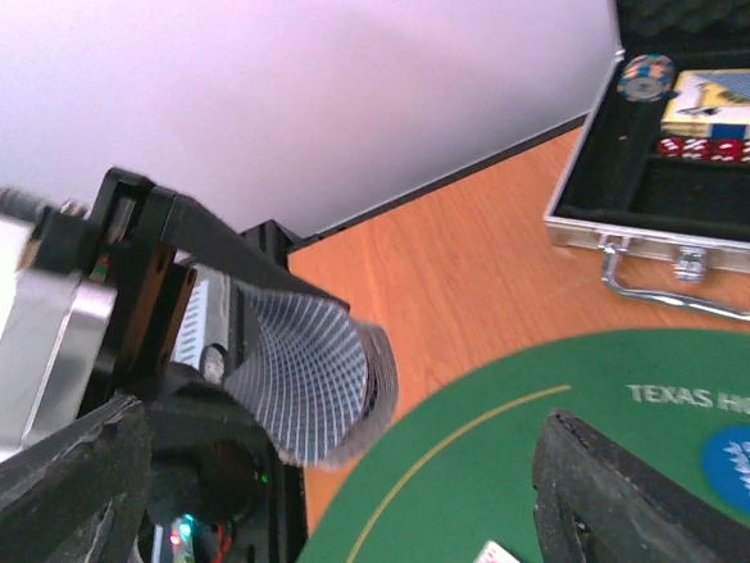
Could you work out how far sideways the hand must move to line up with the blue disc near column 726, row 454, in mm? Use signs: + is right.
+216

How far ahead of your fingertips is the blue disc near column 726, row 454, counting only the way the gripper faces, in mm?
129

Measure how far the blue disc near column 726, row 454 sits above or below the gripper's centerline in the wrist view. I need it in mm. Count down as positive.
+158

